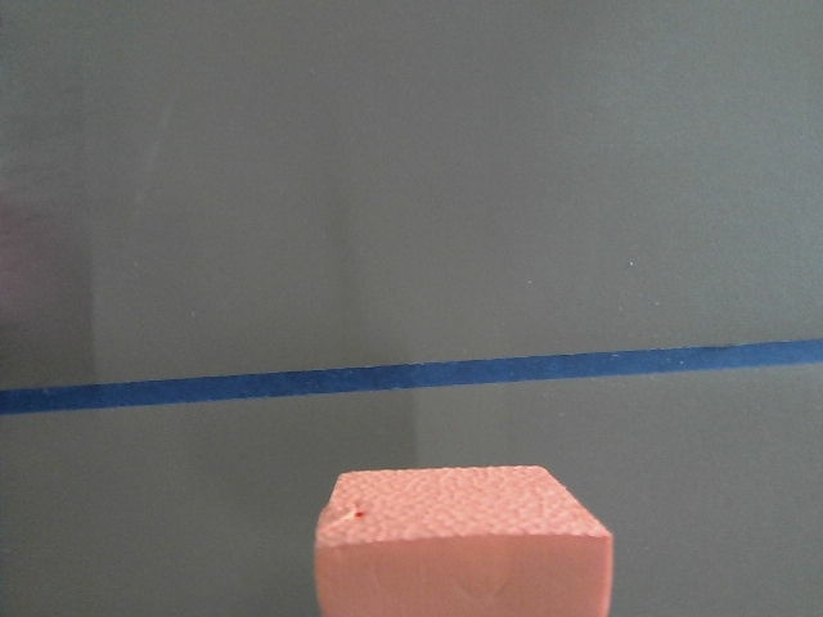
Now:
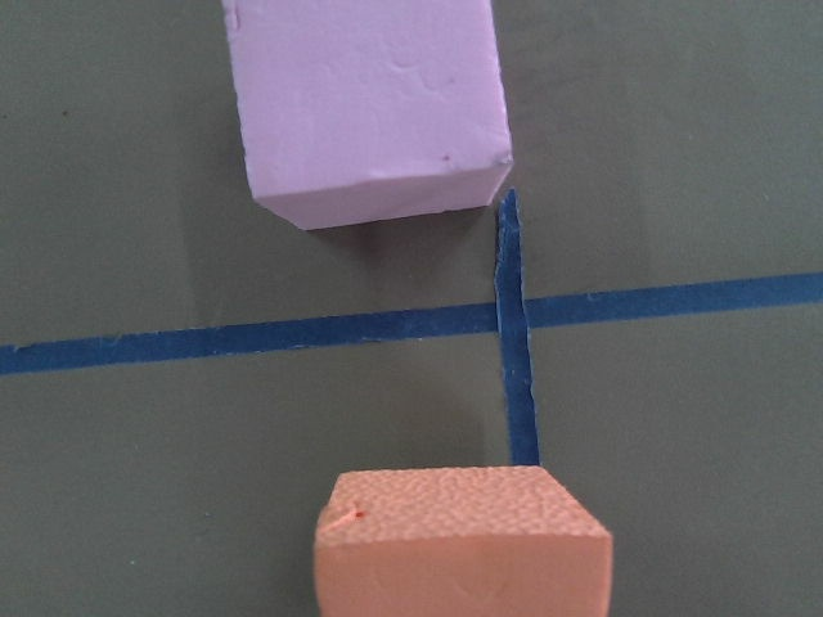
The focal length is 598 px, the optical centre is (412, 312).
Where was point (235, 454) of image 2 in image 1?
out of view
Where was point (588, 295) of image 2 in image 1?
[41, 388]
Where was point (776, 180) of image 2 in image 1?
[200, 300]
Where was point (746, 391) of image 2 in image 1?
[163, 471]
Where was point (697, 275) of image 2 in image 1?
[131, 375]
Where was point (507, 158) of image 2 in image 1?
out of view
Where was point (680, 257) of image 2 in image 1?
[119, 360]
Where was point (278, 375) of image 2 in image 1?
out of view
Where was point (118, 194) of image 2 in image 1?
out of view
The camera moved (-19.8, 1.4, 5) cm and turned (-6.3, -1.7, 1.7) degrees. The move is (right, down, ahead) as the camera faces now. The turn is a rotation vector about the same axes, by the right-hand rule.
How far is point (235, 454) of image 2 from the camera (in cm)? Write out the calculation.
Match in image 1: out of view, so can't triangulate
Depth ~ 19.6 cm
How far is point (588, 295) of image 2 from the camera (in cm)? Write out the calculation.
Match in image 1: (41, 388)
Lens distortion: small
With the camera's turn undone = (41, 388) rotated by (6.3, 1.7, -1.7) degrees = (70, 331)
Disparity in x = 70 - 588 = -518 px
Pixels from centre = 70 - 412 = -342 px
Depth = (focal length * move right - pixels from centre * move ahead) / disparity = (598 * (-19.8) - (-342) * 5) / (-518) = (-11840.4 - (-1710)) / (-518) = -10130.4 / (-518) = 19.6 cm
